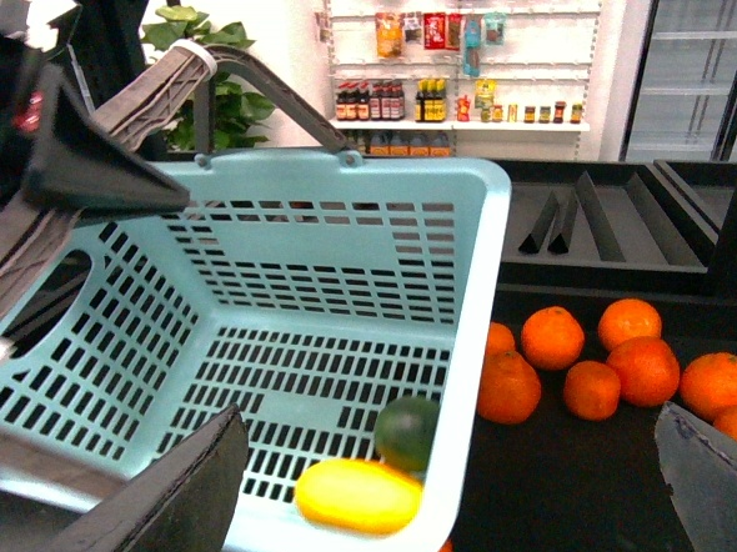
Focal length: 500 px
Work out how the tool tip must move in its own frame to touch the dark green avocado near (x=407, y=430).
left: 0.3 centimeters, down: 22.6 centimeters, forward: 23.0 centimeters
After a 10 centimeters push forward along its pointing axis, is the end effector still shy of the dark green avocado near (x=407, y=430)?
yes
